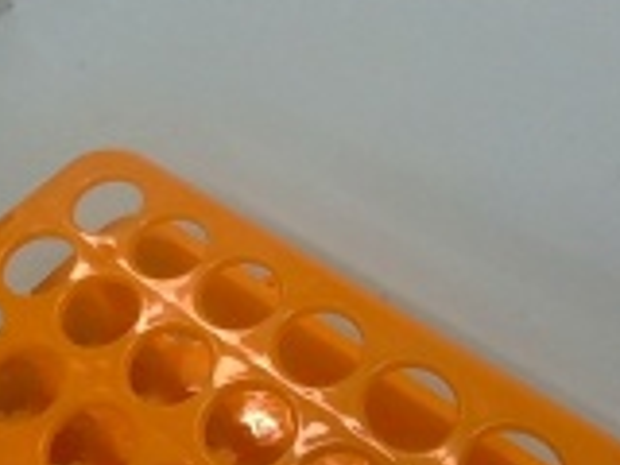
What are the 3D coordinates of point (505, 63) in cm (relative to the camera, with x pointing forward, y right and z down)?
(29.7, 6.8, -6.0)

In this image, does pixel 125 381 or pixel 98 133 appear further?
pixel 98 133

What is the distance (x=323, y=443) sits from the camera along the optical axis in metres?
0.164

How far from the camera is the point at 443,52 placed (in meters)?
0.304

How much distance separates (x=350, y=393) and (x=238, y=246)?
0.148ft

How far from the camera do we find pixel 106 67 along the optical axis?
31.4cm

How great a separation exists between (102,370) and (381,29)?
188 millimetres

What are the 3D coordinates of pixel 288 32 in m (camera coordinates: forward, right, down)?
(0.319, -0.009, -0.077)

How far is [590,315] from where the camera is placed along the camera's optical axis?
23.3 centimetres

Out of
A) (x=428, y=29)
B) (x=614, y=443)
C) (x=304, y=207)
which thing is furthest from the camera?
(x=428, y=29)

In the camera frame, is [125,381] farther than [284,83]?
No

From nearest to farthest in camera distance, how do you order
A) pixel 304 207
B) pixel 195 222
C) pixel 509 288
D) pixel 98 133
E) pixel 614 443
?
pixel 614 443 < pixel 195 222 < pixel 509 288 < pixel 304 207 < pixel 98 133

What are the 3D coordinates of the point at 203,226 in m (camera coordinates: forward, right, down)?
(0.200, -0.026, -0.002)

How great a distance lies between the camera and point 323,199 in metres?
0.266

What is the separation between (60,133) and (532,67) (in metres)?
0.168

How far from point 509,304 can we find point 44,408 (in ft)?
0.416

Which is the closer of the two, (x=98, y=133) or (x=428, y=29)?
(x=98, y=133)

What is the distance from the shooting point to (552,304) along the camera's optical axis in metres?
0.236

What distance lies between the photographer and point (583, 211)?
0.255 m

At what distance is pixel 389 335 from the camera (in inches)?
6.99

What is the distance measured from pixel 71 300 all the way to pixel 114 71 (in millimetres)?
147

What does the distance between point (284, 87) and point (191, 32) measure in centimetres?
5.2

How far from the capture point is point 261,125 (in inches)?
11.33
